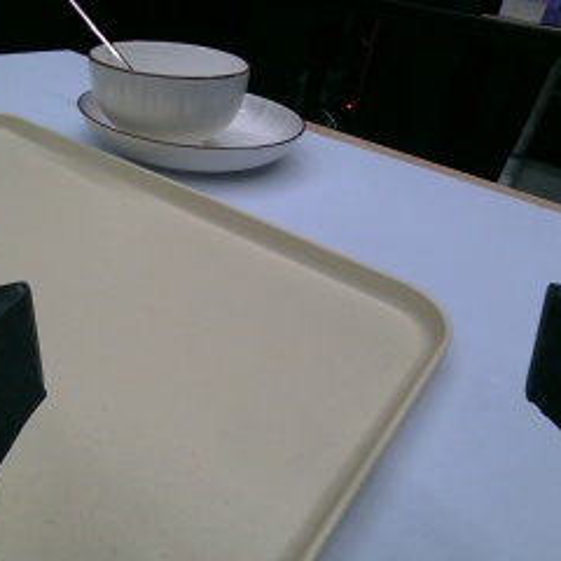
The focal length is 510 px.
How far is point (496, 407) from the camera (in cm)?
21.2
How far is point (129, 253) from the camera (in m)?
0.269
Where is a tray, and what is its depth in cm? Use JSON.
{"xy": [244, 354], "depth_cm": 21.6}
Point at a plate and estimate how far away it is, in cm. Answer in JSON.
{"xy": [265, 132], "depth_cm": 42.6}
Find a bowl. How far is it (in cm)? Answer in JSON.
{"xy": [171, 99], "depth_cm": 33.0}
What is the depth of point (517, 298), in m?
0.285
